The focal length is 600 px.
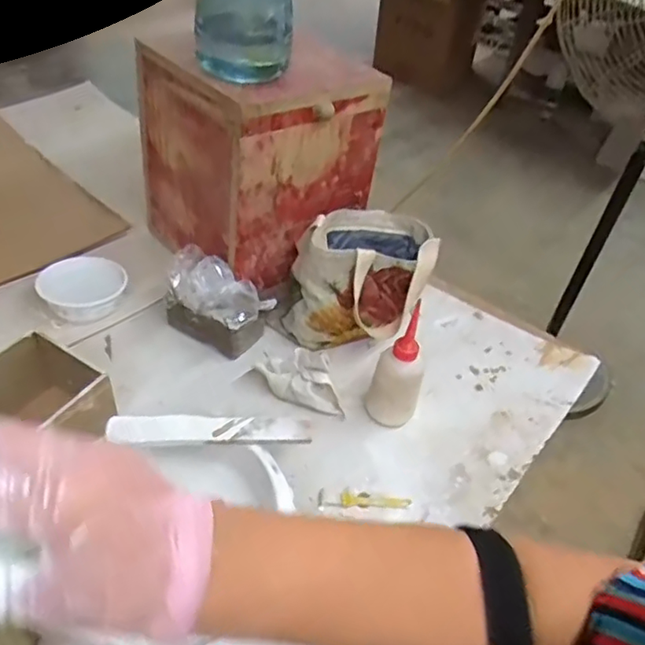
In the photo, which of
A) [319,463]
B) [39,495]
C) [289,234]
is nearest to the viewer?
[39,495]

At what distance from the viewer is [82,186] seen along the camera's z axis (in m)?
1.063

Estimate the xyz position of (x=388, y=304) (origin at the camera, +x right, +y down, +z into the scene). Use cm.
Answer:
(9.0, -2.5, 81.7)

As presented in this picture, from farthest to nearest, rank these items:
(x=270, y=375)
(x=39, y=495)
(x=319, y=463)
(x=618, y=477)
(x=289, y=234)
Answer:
(x=618, y=477) > (x=289, y=234) > (x=270, y=375) > (x=319, y=463) > (x=39, y=495)

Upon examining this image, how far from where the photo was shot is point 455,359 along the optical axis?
865mm

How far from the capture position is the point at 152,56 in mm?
795

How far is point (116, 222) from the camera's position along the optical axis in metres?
0.961

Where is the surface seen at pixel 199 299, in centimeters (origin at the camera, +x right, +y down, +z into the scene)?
(-16.0, -3.0, 77.9)

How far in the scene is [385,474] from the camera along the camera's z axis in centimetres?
69.9

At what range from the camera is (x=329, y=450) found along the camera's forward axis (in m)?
0.710

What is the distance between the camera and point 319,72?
31.01 inches

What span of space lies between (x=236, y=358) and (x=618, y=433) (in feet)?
4.055

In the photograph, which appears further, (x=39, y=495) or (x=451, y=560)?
(x=451, y=560)

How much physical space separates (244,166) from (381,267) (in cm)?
21.5

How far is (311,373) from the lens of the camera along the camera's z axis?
2.501 feet

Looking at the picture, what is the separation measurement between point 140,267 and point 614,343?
1.389 m

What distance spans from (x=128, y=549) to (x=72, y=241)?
775 millimetres

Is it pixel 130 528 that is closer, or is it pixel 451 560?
pixel 130 528

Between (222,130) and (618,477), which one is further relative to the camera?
(618,477)

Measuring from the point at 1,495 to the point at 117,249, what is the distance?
778 millimetres

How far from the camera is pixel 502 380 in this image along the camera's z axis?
32.97 inches

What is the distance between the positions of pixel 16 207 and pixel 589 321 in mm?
1505

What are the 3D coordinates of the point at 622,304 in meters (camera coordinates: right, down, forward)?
(0.844, -0.052, 1.685)
